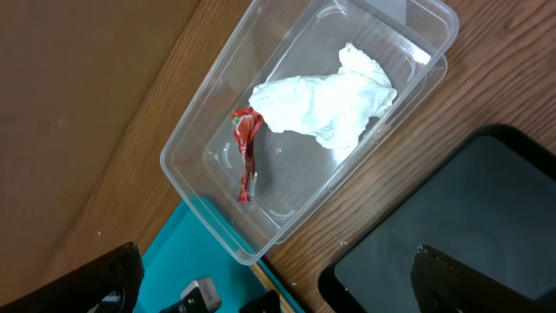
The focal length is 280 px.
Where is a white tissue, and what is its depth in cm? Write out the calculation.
Position in the image: (321, 107)
Opposite edges: (273, 132), (387, 78)
Apparent size = sqrt((387 - 273)^2 + (132 - 78)^2) = 126 px
Physical size: about 15.8 cm
Distance from the camera = focal length * physical size / apparent size = 280 * 15.8 / 126 = 35.1 cm
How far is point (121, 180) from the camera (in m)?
0.572
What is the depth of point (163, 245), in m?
0.519
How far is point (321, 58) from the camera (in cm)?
37.7
